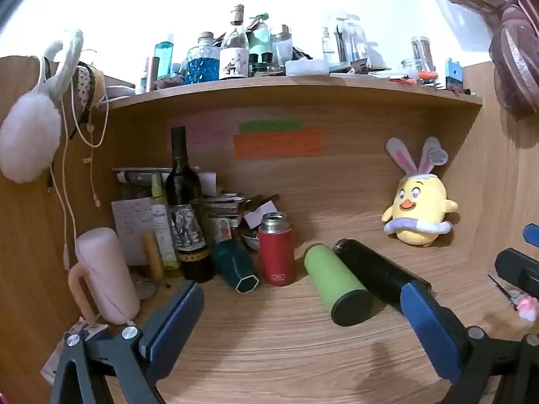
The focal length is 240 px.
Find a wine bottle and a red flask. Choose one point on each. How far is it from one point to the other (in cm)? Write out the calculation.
Wine bottle: at (186, 212), depth ≈ 37.5 cm
Red flask: at (276, 251), depth ≈ 39.7 cm
Offset across the image ≈ 17.1 cm
Depth offset = 39.7 - 37.5 = 2.2 cm
Distance = √(offset across the image² + depth offset²) = √(17.1² + 2.2²) = 17.2 cm
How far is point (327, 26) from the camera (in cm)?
42.7
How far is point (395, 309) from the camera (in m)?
0.340
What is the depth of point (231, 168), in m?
0.556
